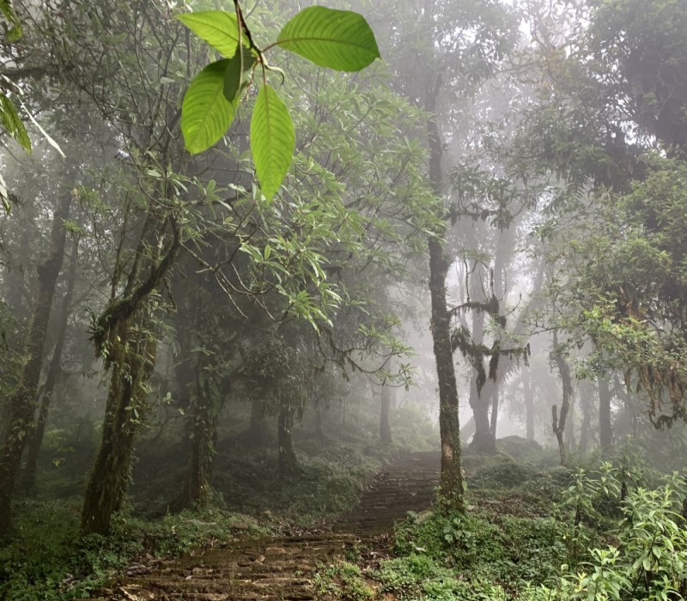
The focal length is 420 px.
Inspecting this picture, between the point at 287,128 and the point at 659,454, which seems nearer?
the point at 287,128

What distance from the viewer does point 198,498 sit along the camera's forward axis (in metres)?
7.43

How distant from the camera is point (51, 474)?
9.61 meters

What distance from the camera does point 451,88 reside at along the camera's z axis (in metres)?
12.5

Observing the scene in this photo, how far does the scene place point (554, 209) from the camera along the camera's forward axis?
11.1m

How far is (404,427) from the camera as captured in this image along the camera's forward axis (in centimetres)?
2331

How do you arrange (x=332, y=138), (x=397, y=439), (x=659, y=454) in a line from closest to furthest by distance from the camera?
(x=332, y=138) → (x=659, y=454) → (x=397, y=439)

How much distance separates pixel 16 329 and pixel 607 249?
37.7 ft

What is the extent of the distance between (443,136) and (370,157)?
10.6m

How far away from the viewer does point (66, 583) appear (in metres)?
4.31

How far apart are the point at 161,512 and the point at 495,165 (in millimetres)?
17063

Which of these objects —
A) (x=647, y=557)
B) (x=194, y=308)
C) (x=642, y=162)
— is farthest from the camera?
(x=642, y=162)

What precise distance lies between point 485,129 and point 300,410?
16616mm

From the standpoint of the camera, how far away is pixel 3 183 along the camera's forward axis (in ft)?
3.86

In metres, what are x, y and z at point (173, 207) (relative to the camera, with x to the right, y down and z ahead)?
(-1.68, -0.92, 4.20)

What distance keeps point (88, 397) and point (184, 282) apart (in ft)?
30.9

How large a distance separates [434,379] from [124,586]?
31018 millimetres

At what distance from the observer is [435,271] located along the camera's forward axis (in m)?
9.23

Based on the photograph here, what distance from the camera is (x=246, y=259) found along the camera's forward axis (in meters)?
8.99

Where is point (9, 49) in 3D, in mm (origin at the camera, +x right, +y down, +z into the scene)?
(-4063, -3051, 5148)

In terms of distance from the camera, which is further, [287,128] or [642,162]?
[642,162]

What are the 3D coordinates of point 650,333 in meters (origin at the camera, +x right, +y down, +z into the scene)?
(4.98, 0.54, 6.88)

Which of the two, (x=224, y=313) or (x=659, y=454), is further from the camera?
(x=659, y=454)
